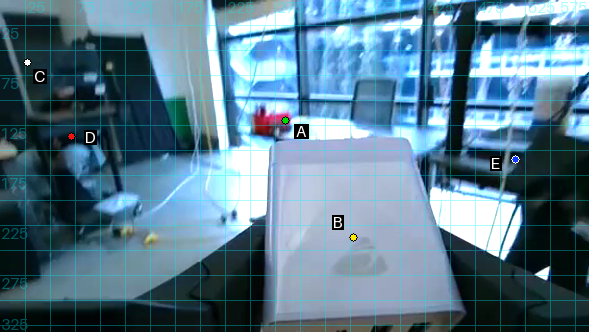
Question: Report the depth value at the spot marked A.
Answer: About 8.6 ft

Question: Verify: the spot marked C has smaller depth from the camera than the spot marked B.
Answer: No

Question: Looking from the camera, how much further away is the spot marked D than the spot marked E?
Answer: About 6.6 ft

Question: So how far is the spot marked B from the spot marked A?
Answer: About 8.4 ft

